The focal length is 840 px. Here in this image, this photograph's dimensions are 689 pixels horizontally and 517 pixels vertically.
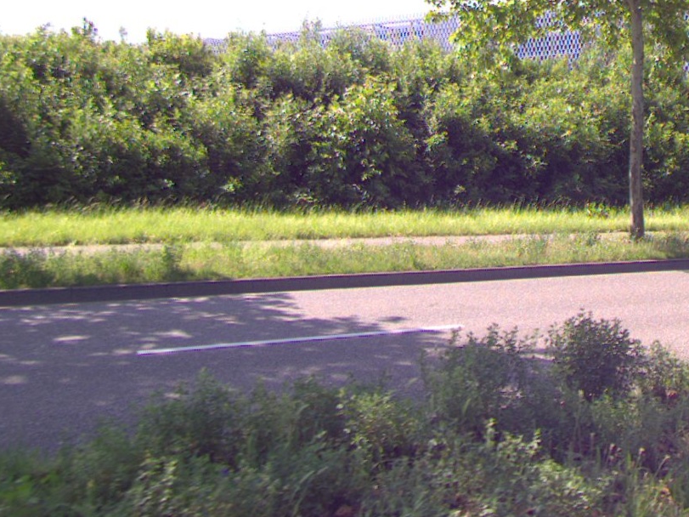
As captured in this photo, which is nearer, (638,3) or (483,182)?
(638,3)

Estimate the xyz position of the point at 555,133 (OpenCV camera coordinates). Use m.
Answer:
(7.08, -3.99, 27.32)

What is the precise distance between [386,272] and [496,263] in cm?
170

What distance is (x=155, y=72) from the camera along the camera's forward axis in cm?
2792

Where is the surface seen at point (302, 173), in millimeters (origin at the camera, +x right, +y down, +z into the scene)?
(-1185, -2414, 24798)

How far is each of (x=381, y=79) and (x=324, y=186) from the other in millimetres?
5348

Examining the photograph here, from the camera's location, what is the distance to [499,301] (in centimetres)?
909

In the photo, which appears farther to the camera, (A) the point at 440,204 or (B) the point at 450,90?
(B) the point at 450,90

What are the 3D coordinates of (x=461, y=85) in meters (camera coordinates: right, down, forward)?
(4.04, -5.73, 28.31)

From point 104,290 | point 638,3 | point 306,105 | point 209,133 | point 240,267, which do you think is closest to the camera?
point 104,290

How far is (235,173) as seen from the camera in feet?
77.4

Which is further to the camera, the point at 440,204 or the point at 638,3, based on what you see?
the point at 440,204

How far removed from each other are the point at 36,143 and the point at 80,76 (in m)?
4.49

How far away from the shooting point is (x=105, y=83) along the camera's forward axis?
25.6 m

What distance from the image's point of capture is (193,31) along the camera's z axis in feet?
101

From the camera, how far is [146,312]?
8680mm

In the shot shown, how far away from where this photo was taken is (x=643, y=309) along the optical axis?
28.2 feet

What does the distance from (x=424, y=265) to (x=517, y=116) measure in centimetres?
1786

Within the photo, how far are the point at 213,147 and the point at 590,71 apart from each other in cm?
1766

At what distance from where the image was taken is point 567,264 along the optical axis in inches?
477

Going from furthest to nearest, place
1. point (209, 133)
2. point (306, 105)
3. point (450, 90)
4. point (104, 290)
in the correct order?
point (450, 90), point (306, 105), point (209, 133), point (104, 290)

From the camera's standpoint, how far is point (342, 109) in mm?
24540

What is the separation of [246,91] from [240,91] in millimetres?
329
